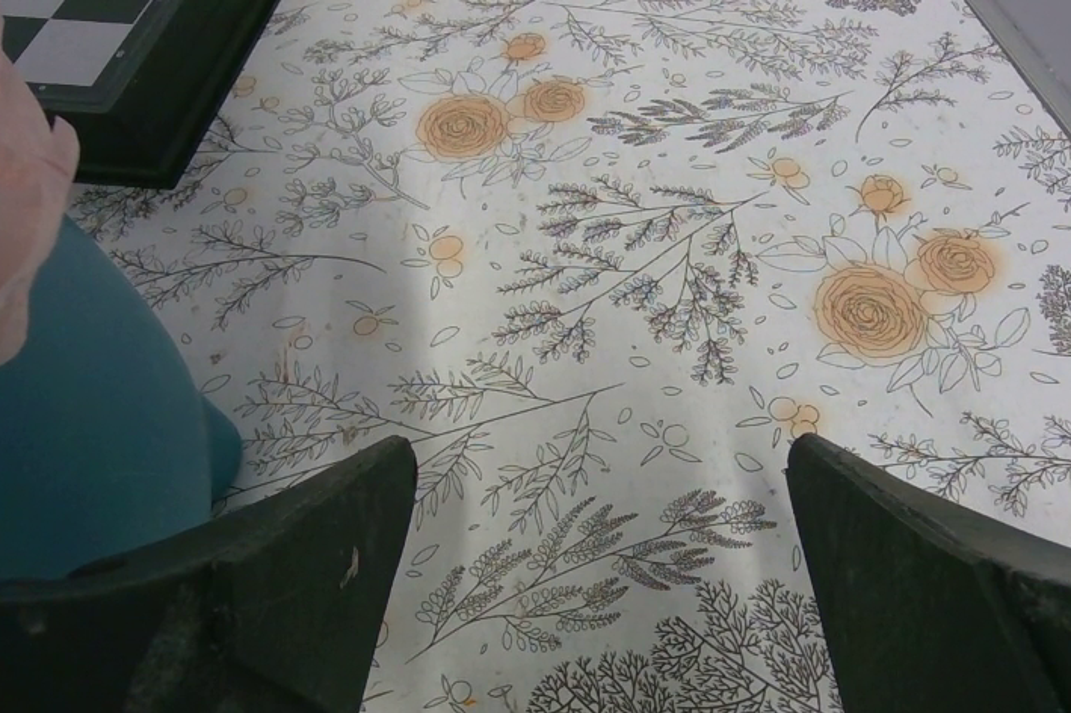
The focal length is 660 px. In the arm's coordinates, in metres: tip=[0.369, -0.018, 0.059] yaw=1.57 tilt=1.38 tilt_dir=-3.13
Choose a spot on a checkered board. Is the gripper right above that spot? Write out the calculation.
Checkered board: pixel (74, 41)
Spot straight below the gripper: (606, 519)
Offset right in the image ≈ -0.207 m
Offset up in the image ≈ 0.178 m
Image right, in the arm's axes = (cos(yaw), sin(yaw)) = (cos(1.57), sin(1.57)) = (0.001, 1.000)
Image up, in the arm's axes = (-sin(yaw), cos(yaw)) = (-1.000, 0.001)
Move = offset right × image right + offset up × image up = -0.207 × (0.001, 1.000) + 0.178 × (-1.000, 0.001) = (-0.178, -0.207) m
Target = tip + move = (0.369, -0.018) + (-0.178, -0.207) = (0.191, -0.225) m
Length of the move = √((-0.178)² + (-0.207)²) = 0.273 m
Lined up (within 0.02 m)? 0.273 ≥ 0.02, so no
